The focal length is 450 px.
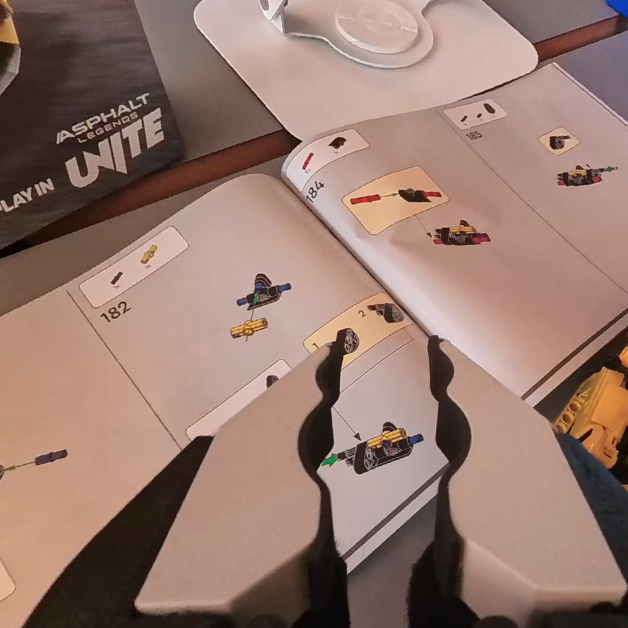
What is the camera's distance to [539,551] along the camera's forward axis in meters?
0.059

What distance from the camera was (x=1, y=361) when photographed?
8.92 inches

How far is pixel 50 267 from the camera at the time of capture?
260mm

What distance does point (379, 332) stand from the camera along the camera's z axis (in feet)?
0.700

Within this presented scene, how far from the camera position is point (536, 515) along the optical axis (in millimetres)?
65

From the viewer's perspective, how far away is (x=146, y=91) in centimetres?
26.1

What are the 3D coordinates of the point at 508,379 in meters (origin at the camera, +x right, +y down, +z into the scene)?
(0.094, 0.032, 0.195)

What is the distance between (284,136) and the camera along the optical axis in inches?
12.44

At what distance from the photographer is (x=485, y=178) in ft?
0.939

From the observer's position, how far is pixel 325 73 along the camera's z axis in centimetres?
34.2
